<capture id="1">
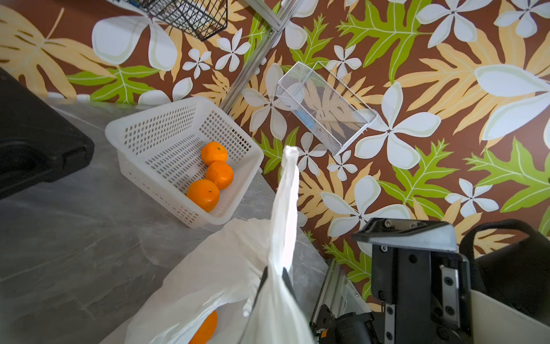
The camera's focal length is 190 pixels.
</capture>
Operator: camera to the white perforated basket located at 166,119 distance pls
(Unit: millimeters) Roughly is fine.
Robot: 472
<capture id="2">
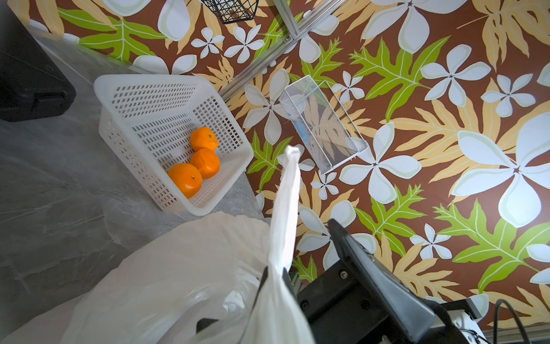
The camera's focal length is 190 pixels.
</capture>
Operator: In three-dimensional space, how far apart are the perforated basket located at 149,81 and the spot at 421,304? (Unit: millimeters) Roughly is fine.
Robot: 489
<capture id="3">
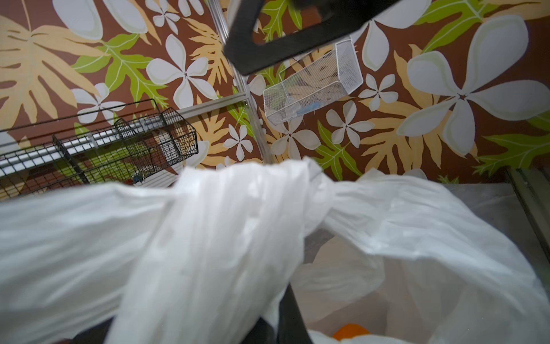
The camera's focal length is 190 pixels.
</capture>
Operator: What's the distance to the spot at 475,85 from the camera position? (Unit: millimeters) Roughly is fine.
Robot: 421
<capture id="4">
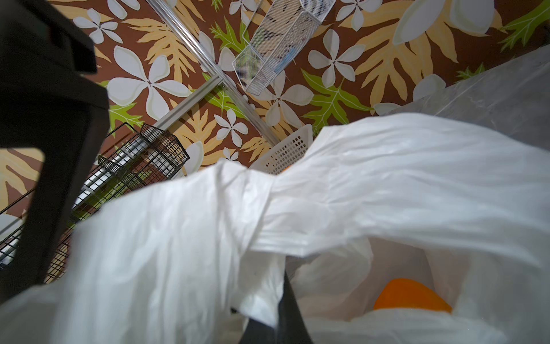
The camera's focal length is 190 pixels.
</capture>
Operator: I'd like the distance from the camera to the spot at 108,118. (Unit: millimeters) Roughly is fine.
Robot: 77
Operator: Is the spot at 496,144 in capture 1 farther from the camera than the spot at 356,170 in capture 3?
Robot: no
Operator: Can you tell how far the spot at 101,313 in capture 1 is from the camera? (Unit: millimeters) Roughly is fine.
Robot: 270
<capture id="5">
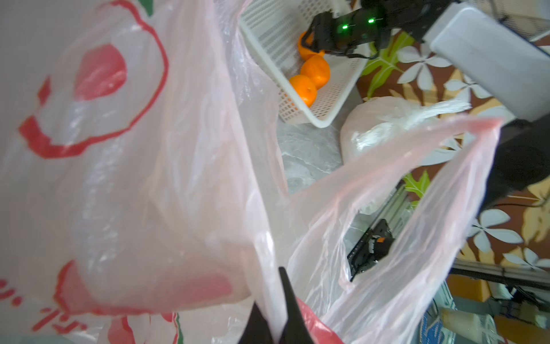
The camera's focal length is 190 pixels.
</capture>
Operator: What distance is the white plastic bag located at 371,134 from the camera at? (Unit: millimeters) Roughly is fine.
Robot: 408
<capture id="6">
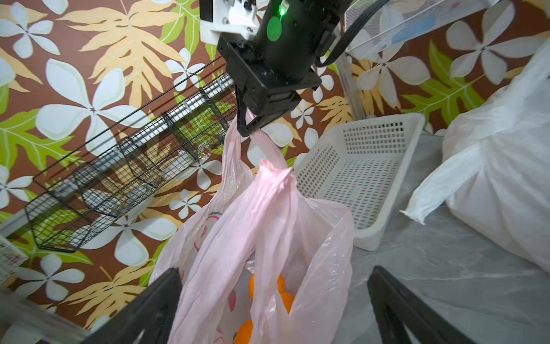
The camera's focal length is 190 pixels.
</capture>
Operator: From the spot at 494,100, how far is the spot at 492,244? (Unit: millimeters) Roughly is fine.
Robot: 202
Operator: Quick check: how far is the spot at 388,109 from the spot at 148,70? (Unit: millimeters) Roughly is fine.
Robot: 751
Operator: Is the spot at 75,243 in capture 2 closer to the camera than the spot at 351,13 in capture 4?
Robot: yes
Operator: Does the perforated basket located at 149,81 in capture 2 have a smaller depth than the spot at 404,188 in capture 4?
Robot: no
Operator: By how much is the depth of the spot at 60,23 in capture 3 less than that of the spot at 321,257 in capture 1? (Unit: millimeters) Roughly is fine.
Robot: 266
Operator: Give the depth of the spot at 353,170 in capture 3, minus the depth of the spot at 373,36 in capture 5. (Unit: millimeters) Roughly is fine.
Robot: 341
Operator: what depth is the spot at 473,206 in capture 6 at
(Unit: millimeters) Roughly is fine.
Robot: 280
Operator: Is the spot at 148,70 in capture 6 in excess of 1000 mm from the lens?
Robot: no
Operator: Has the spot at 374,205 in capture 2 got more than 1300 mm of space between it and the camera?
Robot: no
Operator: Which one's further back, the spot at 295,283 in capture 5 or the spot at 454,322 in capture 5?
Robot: spot at 454,322 in capture 5
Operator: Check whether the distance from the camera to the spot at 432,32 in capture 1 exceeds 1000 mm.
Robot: no
